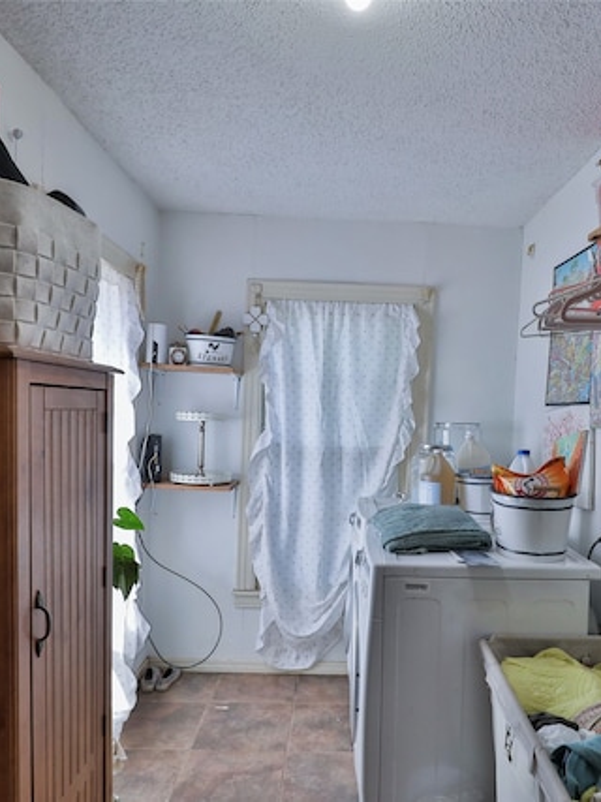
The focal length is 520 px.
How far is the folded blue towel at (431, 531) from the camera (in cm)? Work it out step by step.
Edge pixels: (376, 535), (487, 530)
True size ≈ 35.2 cm
Size in the image = √((487 − 376)² + (535 − 530)²) = 111 px
Distance from the camera = focal length × true size / size in the image = 520 × 35.2 / 111 = 164.9 cm
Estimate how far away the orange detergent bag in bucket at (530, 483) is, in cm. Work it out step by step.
Edge pixels: (491, 486), (569, 476)
True size ≈ 24.0 cm
Size in the image = √((569 − 491)² + (486 − 476)²) = 79 px
Distance from the camera = focal length × true size / size in the image = 520 × 24.0 / 79 = 158.0 cm
